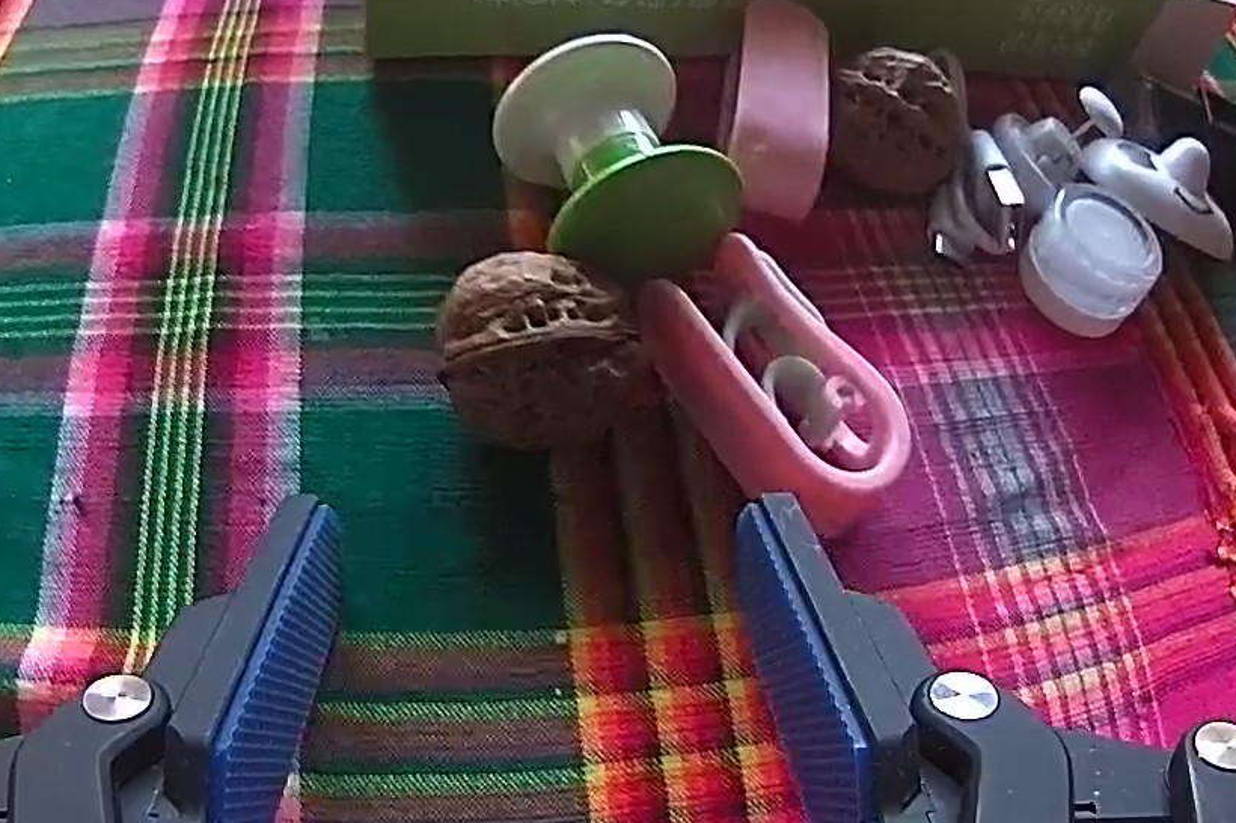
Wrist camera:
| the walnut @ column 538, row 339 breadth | 0.03 metres |
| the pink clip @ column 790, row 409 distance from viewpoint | 0.13 metres |
